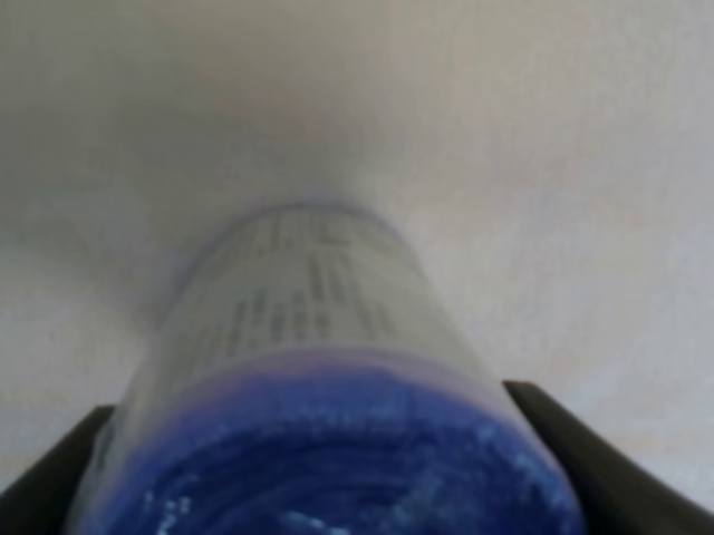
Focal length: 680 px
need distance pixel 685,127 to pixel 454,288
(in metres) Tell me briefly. Best guess: 0.075m.
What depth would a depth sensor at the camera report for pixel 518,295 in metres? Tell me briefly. Maybe 0.194m.
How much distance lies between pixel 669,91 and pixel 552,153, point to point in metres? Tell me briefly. approx 0.034m
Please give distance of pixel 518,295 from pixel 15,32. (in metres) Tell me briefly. Estimated: 0.145m.
